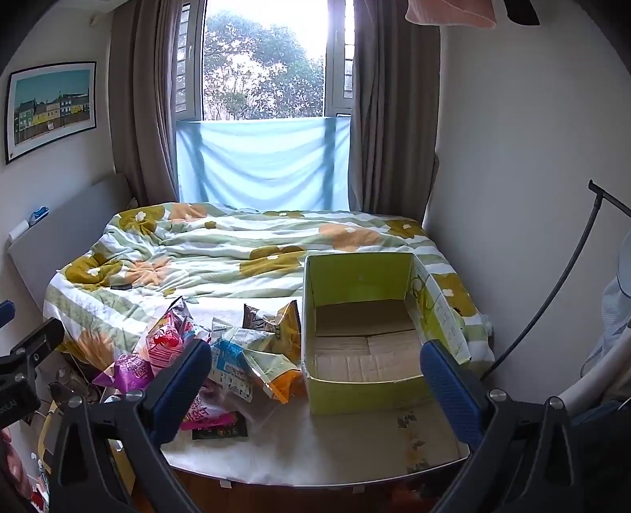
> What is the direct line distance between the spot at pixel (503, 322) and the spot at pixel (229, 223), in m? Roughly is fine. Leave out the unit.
1.41
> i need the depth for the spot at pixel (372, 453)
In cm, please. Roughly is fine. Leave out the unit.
28
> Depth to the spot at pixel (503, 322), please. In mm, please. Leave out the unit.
759
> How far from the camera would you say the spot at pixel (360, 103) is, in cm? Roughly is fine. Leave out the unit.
121
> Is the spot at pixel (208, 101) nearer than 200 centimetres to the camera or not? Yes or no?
yes
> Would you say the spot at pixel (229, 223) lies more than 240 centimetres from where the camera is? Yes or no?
no
